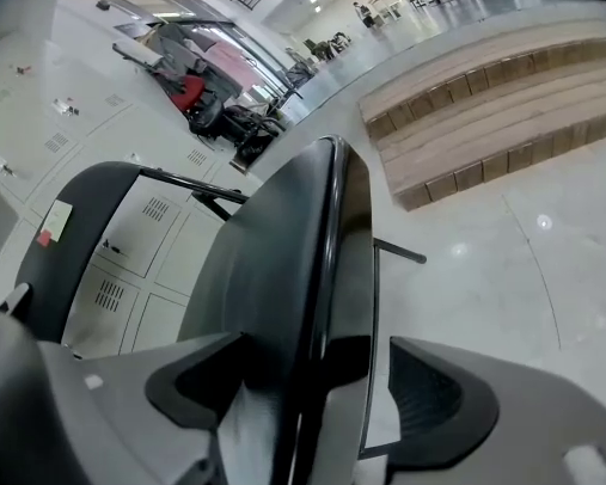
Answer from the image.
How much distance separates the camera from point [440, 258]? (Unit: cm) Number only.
39.9
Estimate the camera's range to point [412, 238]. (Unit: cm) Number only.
48.5
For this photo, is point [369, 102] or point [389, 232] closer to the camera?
point [389, 232]
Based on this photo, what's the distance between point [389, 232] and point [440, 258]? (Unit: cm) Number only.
19.0
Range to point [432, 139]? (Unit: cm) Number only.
46.4
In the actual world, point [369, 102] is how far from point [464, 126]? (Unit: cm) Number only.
44.8
